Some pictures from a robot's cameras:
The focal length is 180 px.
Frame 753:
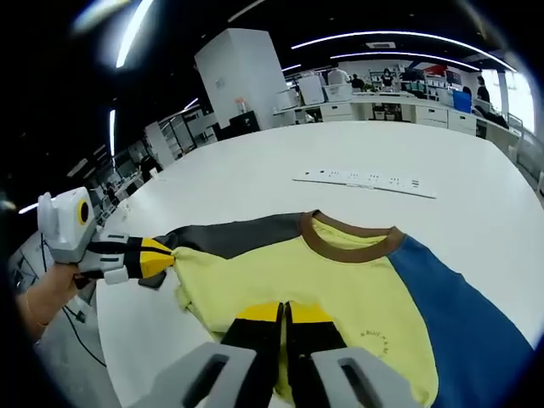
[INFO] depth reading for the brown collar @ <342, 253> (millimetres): 200
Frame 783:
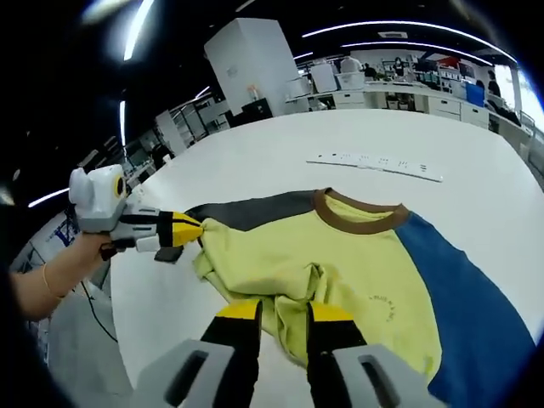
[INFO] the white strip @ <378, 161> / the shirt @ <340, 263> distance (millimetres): 244
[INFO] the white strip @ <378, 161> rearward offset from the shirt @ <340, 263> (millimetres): 125
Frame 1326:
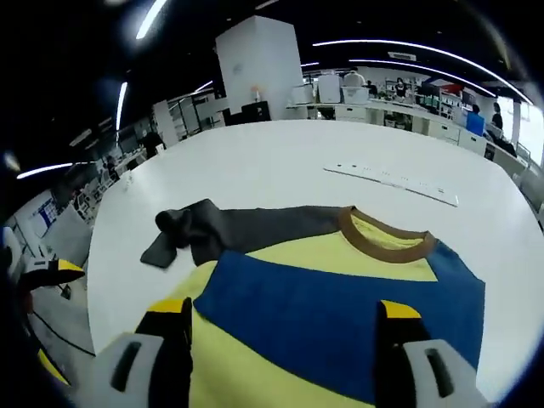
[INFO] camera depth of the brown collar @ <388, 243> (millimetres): 189
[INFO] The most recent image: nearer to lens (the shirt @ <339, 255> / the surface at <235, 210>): shirt @ <339, 255>
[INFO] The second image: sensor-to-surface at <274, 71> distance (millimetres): 2097
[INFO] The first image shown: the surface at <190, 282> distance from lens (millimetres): 186
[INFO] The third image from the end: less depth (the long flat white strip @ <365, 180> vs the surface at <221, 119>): long flat white strip @ <365, 180>
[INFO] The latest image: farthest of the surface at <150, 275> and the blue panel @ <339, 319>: surface at <150, 275>
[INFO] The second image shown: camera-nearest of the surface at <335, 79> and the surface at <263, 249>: surface at <263, 249>
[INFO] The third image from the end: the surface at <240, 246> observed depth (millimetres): 265
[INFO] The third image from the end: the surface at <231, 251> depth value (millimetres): 261
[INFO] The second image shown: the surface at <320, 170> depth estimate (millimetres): 351
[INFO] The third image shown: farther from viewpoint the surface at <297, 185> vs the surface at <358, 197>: surface at <297, 185>
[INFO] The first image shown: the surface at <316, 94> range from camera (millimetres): 1825
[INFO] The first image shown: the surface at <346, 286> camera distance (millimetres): 167
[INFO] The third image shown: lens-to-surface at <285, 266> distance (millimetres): 193
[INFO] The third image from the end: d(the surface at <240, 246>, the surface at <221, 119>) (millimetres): 3120
